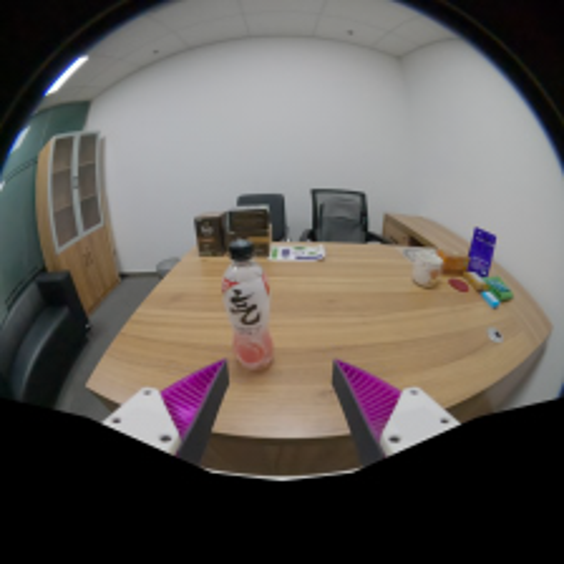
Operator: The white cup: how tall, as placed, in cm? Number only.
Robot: 8.7
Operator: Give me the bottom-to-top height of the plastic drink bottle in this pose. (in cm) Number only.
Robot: 20.7
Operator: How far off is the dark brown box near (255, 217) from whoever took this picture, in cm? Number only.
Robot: 68.7
